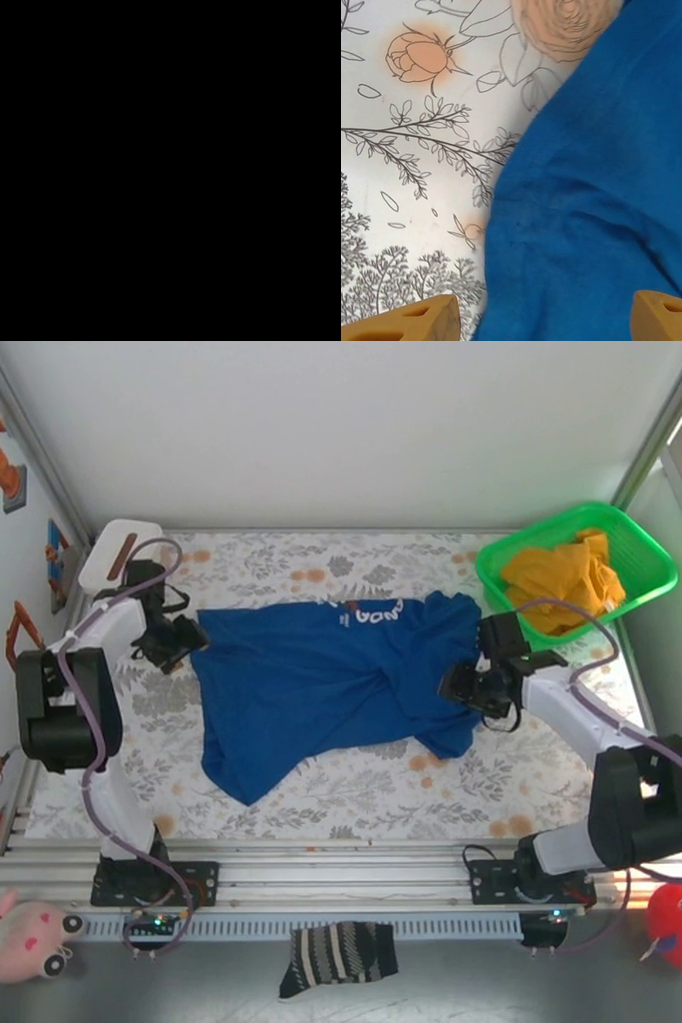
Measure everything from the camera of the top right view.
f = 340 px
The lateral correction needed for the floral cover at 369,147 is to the left.
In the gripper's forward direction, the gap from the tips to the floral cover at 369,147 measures 0.04 meters.
